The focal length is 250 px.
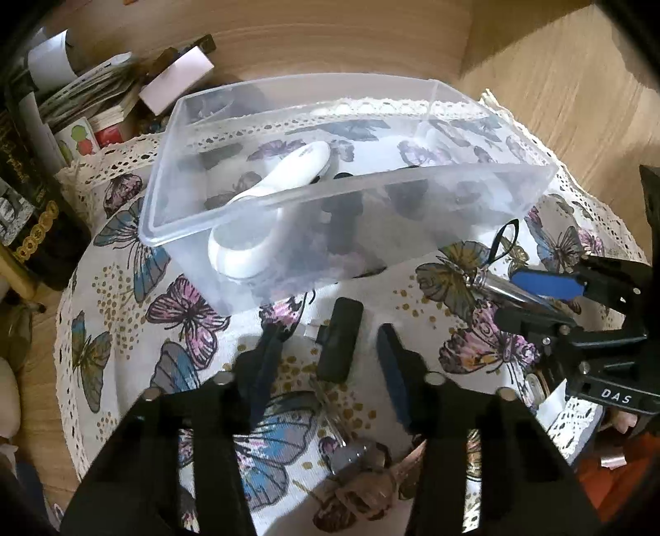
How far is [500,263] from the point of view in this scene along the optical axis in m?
0.162

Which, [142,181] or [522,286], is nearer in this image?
[522,286]

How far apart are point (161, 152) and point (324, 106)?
18.9 centimetres

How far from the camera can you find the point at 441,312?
138mm

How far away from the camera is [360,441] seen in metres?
0.097

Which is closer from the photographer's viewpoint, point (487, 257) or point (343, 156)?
point (487, 257)

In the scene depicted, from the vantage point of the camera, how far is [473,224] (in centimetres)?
15.1

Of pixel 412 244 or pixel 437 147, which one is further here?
pixel 437 147

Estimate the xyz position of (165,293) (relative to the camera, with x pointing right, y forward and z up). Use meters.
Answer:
(-0.097, 0.126, -0.016)

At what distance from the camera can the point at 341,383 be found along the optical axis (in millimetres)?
112

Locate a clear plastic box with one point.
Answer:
(248, 231)

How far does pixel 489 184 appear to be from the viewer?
0.368 ft

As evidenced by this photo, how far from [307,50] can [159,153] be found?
0.276 metres

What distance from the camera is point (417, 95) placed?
21.4cm

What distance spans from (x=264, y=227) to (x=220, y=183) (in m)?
0.135

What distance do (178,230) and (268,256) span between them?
0.039 m

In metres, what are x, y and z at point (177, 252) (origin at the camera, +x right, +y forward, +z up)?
(-0.051, 0.074, 0.005)

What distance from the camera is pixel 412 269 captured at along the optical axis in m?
0.152
